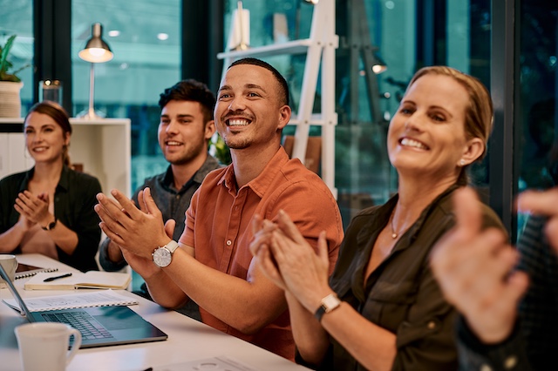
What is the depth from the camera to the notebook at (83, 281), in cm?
216.5
